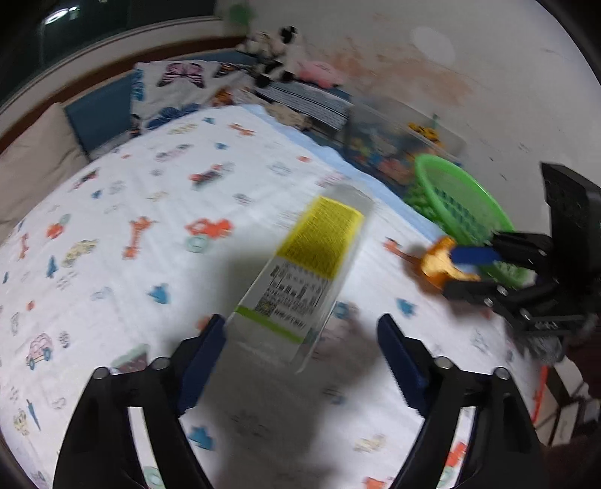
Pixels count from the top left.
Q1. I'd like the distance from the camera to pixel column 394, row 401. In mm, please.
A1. 130 millimetres or so.

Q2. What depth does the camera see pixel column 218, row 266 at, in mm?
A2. That's 171 millimetres.

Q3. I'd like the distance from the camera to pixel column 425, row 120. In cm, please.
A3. It's about 73.3 centimetres away.

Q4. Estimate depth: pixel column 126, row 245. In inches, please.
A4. Looks like 6.6 inches.

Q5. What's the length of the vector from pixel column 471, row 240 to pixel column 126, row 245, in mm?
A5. It comes to 353 millimetres.

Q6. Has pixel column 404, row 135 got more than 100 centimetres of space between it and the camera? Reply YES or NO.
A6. NO

